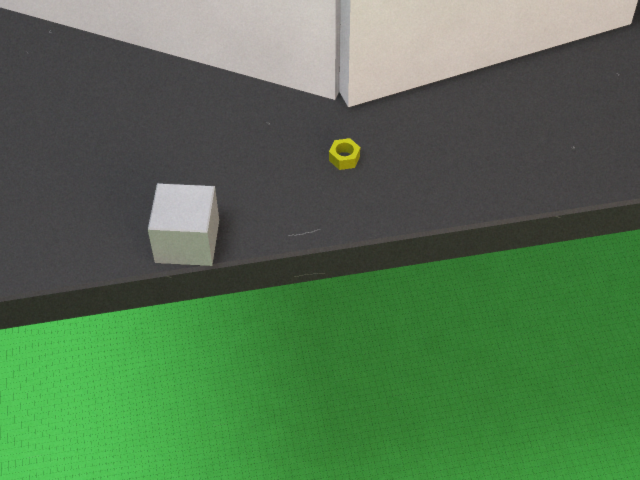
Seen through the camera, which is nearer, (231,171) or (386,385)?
(231,171)

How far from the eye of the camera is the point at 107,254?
0.61 m

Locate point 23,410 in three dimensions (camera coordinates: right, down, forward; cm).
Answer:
(-43.0, 24.7, 159.6)

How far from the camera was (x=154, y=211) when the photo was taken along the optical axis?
0.58m

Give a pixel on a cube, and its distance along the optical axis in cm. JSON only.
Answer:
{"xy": [184, 224], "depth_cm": 57.9}

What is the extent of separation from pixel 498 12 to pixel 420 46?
0.168 ft

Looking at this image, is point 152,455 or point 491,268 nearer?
point 152,455

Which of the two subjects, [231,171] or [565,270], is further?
[565,270]

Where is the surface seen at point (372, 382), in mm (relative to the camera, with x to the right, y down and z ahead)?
(77, 210, 1620)

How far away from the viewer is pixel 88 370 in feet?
5.37

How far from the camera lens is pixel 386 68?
655 mm

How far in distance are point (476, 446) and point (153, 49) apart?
1.00m

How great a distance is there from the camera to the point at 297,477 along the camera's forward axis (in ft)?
5.02

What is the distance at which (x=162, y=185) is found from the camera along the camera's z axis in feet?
1.95

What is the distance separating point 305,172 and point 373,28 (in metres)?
0.09

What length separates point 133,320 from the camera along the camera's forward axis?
1688 mm

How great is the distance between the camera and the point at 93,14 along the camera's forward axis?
699 millimetres

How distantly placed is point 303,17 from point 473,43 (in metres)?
0.11
